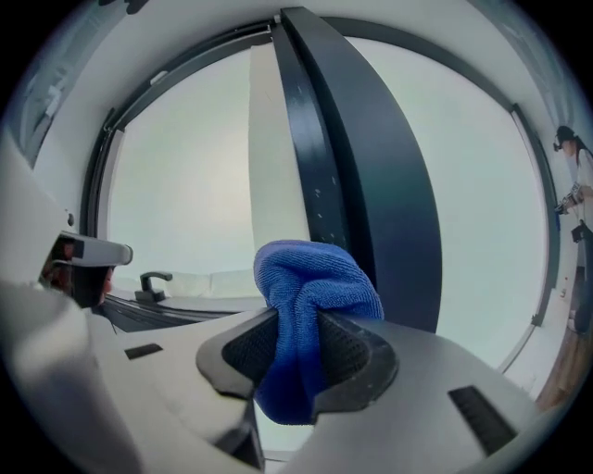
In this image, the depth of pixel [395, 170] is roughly 10.4 centimetres.
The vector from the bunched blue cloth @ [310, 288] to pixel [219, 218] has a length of 22.2 centimetres.
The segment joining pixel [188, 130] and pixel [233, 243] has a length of 32.5 centimetres.
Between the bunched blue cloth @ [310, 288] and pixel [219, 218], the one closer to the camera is the bunched blue cloth @ [310, 288].
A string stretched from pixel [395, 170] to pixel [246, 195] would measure 22.0 centimetres.
